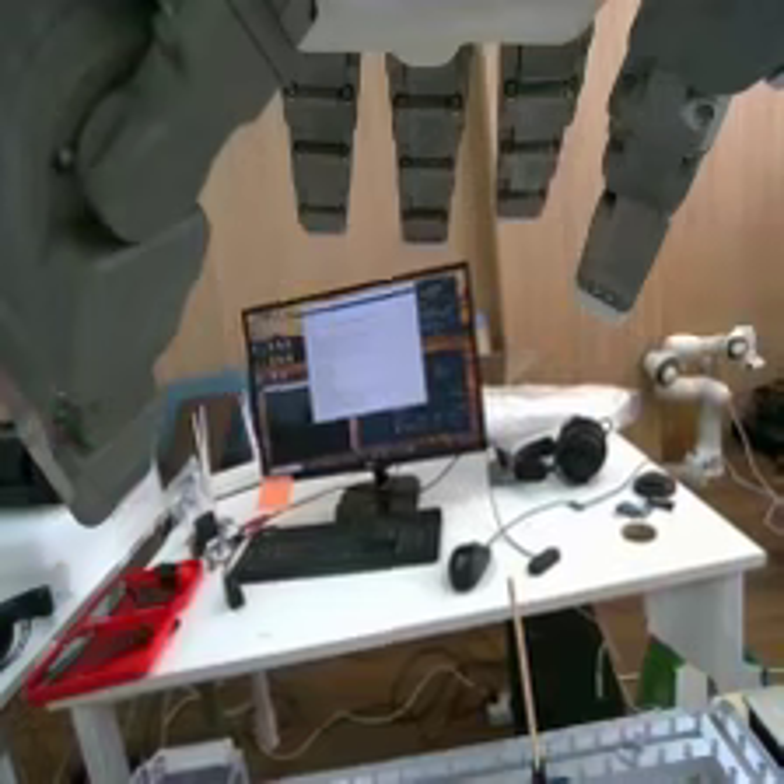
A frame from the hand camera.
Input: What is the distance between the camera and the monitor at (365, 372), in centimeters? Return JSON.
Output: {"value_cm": 110.2}
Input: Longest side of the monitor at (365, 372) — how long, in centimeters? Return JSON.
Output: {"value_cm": 52.2}
